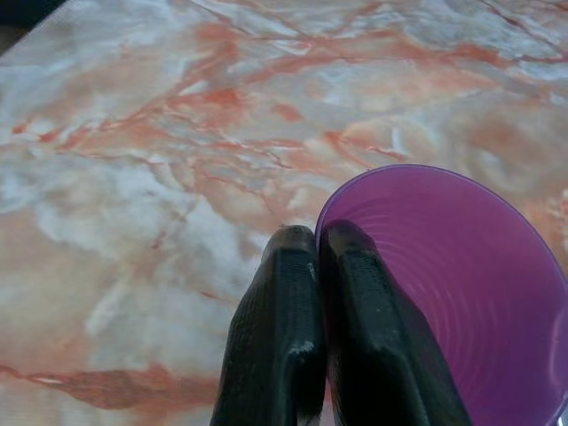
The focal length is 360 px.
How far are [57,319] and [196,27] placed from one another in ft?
1.055

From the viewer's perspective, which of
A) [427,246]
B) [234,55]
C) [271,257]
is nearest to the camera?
[271,257]

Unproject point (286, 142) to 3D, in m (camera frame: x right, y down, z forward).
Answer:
(-0.003, -0.054, 0.276)

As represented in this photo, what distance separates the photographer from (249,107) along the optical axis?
11.78 inches

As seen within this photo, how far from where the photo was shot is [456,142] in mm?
299

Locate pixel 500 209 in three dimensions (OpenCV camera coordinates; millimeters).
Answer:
(69, -2, 118)

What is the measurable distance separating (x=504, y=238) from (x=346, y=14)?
0.410 m

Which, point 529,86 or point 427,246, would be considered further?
point 529,86

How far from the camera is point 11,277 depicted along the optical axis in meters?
0.187

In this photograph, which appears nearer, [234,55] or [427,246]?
[427,246]

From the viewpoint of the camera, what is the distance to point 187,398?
16.1 cm

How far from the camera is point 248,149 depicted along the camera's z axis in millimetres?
267

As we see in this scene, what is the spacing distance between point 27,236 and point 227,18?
12.33 inches

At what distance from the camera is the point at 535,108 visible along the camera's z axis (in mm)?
348

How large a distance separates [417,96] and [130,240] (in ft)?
0.914

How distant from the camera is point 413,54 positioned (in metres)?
0.392

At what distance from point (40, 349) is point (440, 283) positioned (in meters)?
0.179

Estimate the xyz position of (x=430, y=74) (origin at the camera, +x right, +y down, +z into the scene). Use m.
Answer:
(0.144, -0.141, 0.367)

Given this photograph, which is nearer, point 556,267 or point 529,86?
point 556,267

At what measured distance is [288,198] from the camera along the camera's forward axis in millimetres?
241

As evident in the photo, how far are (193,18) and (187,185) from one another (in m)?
0.251

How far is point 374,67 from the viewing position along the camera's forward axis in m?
0.364

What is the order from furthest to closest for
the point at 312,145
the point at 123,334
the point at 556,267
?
the point at 312,145 → the point at 123,334 → the point at 556,267
